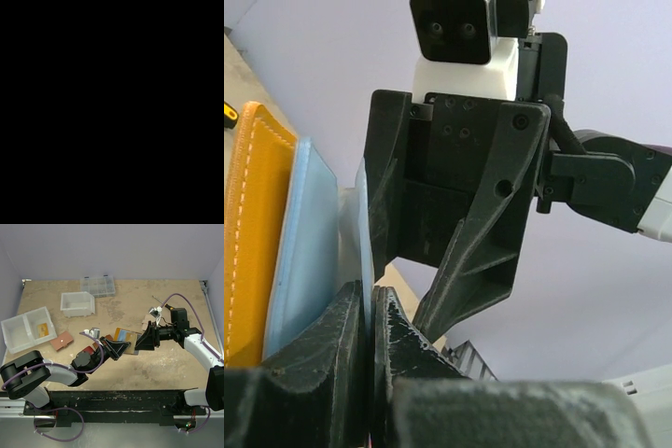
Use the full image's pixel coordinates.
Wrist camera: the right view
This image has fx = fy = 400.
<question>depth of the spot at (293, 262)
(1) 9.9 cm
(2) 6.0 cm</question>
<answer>1</answer>
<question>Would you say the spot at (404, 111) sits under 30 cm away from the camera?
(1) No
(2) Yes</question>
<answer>2</answer>
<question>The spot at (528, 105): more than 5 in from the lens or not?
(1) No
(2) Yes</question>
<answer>2</answer>
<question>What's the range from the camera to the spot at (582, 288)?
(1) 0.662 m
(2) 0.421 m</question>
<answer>1</answer>
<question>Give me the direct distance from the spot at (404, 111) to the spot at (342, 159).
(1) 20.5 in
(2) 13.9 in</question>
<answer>1</answer>
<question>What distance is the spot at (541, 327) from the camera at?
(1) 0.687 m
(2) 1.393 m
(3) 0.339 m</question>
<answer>1</answer>
